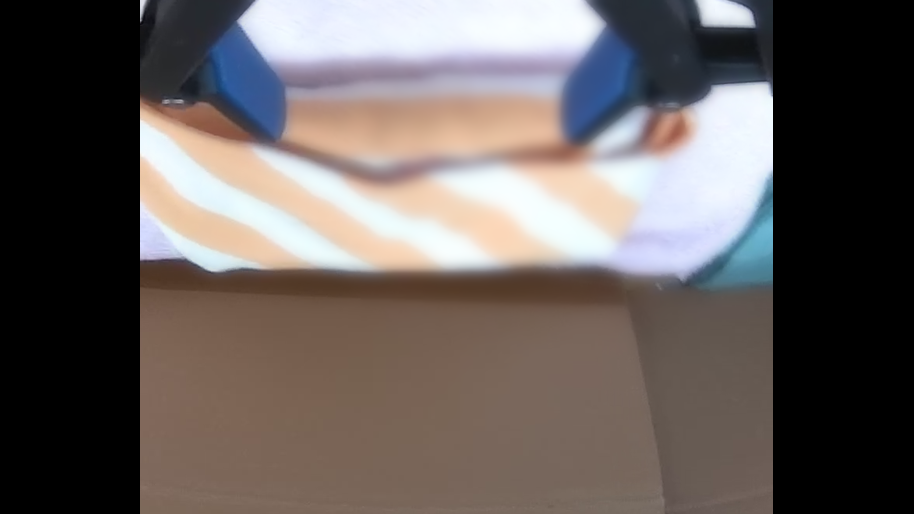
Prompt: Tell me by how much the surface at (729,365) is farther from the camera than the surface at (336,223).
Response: The extra depth of the surface at (729,365) over the surface at (336,223) is 13.4 centimeters.

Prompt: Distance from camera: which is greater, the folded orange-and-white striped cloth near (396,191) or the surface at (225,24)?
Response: Checking the folded orange-and-white striped cloth near (396,191) against the surface at (225,24), the farther from the camera turns out to be the folded orange-and-white striped cloth near (396,191).

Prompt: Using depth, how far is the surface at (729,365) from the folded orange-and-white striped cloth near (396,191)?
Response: The 3D distance between the surface at (729,365) and the folded orange-and-white striped cloth near (396,191) comes to 30.2 centimeters.

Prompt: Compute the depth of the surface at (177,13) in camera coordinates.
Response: The camera is separated from the surface at (177,13) by 7.0 centimeters.

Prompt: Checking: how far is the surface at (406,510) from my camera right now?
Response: Seen from the camera, the surface at (406,510) lies at a depth of 30.7 centimeters.

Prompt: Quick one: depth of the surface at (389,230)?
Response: The scene depth at the surface at (389,230) is 27.4 centimeters.

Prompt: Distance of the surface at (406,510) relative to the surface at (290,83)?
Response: The surface at (290,83) and the surface at (406,510) are 23.6 centimeters apart.

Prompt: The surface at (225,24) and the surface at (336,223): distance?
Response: The 3D distance between the surface at (225,24) and the surface at (336,223) comes to 19.7 centimeters.

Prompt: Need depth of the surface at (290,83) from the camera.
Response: The distance from the camera to the surface at (290,83) is 25.3 centimeters.

